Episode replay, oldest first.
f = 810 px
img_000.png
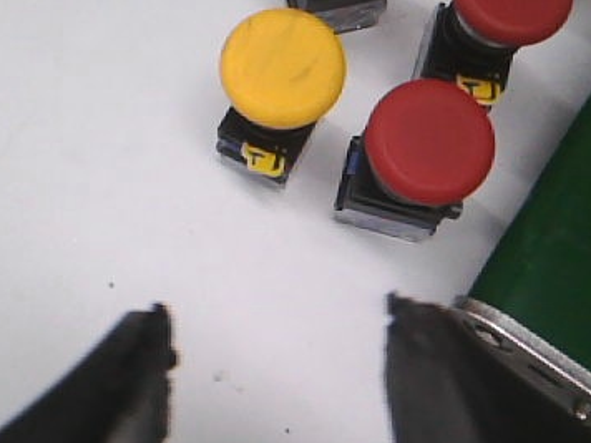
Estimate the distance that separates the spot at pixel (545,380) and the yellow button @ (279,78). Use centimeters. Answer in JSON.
{"value_cm": 11.8}

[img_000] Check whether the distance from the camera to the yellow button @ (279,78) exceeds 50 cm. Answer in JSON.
{"value": false}

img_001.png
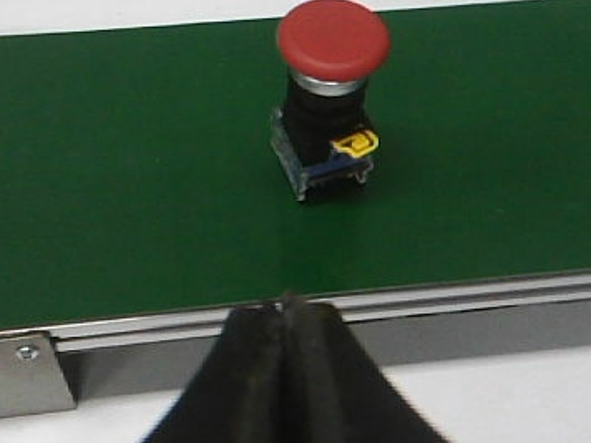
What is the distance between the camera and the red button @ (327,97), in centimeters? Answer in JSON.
{"value_cm": 27.4}

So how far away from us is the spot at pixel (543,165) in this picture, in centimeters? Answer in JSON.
{"value_cm": 33.7}

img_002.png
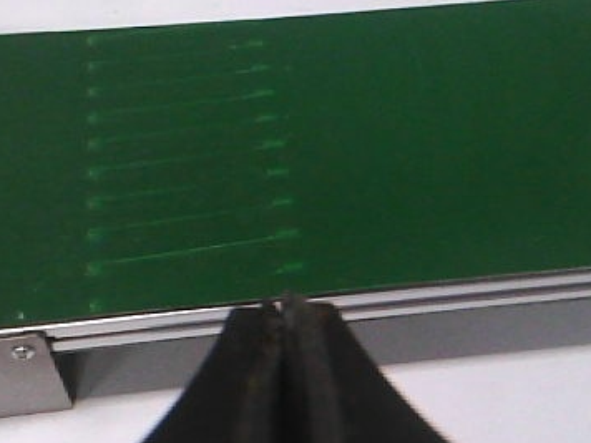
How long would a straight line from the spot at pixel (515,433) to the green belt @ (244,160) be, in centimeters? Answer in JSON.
{"value_cm": 16.0}

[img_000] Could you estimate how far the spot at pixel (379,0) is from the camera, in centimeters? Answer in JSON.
{"value_cm": 30.4}

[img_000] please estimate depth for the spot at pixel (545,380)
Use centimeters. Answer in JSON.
{"value_cm": 24.5}

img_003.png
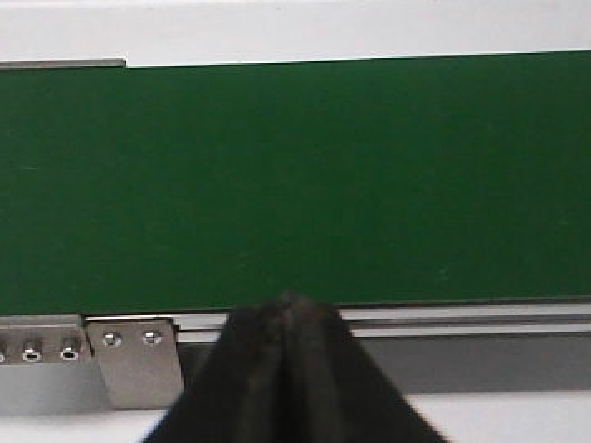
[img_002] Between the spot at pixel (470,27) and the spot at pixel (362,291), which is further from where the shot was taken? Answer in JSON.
{"value": "spot at pixel (470,27)"}

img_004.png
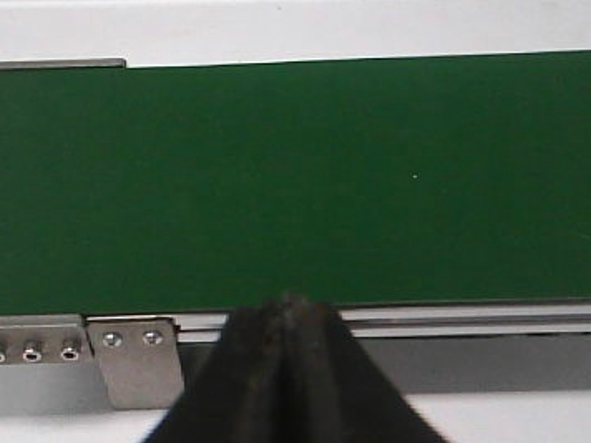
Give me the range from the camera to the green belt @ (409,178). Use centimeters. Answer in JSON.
{"value_cm": 35.9}

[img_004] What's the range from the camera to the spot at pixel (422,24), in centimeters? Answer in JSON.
{"value_cm": 53.9}

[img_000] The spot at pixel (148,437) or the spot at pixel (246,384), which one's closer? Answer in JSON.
{"value": "spot at pixel (148,437)"}

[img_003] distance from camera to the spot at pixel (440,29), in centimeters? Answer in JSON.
{"value_cm": 53.5}

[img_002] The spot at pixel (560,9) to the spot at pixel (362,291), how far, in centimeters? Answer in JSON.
{"value_cm": 18.6}

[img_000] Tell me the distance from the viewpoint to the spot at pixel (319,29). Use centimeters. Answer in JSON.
{"value_cm": 24.4}

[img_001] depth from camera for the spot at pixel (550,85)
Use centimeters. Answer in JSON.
{"value_cm": 36.4}

